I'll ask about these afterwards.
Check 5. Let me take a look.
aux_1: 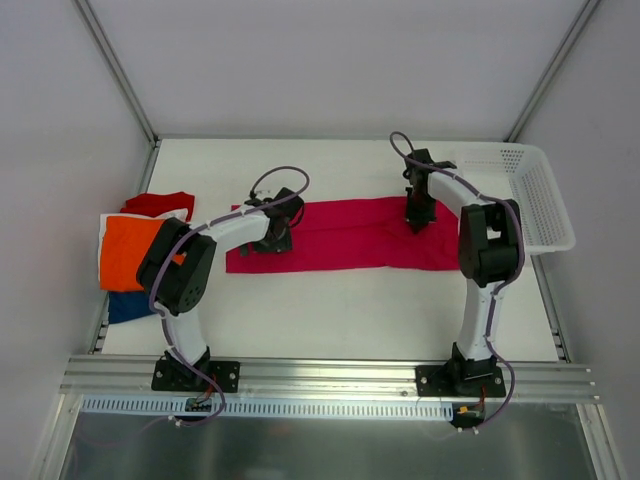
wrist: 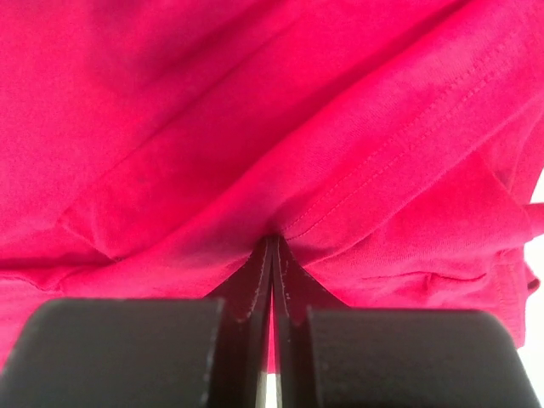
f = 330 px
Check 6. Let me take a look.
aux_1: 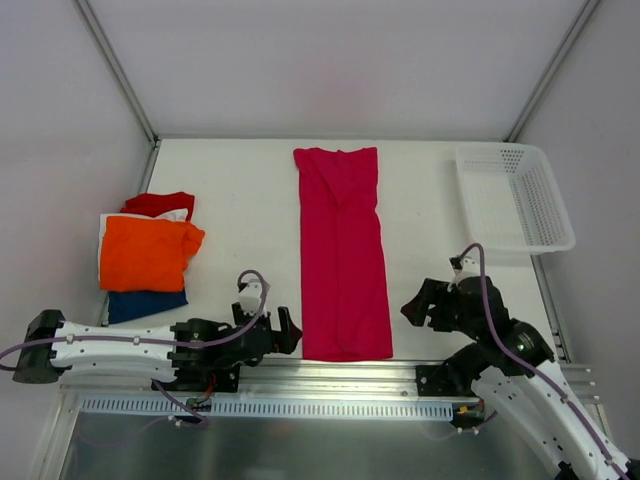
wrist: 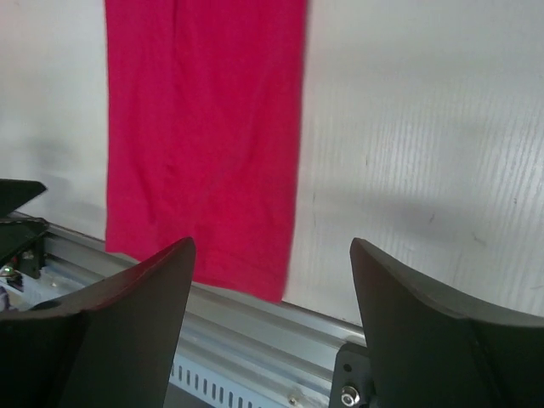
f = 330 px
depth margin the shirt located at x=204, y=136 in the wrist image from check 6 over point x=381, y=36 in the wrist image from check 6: 0.065 meters
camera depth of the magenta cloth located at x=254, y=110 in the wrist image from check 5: 0.121 meters
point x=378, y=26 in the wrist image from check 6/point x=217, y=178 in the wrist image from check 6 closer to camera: point x=378, y=26 in the wrist image from check 6
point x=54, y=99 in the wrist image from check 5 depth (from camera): 0.115 meters
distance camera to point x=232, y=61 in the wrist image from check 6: 0.269 meters
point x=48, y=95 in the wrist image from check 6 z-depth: 0.393 meters
